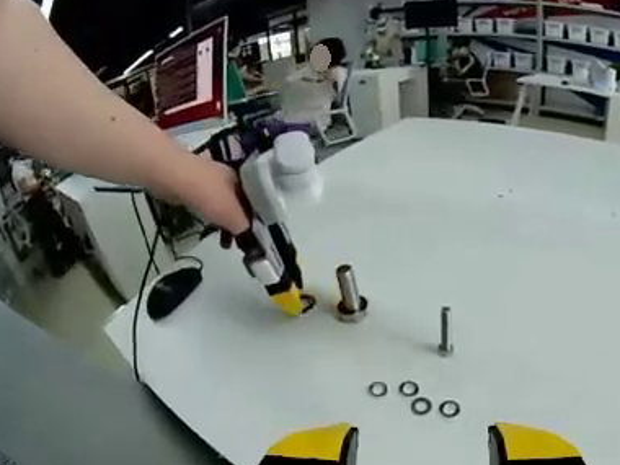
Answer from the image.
For the thin stud at (x=444, y=330) and the thick stud at (x=348, y=291), which is farther from the camera?
That would be the thick stud.

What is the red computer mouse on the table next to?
The mouse is black; it's by the table's left edge.

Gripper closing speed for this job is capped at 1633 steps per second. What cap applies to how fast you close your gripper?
1633 steps per second

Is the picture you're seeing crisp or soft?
Rather soft and slightly blurry.

In this photo, does the surface at (x=284, y=358) lie less than 600 millimetres from the point the shot was taken from?
yes

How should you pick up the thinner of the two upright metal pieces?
Close your jaws gently around its upright shaft and lift straight up so it doesn't tip over.

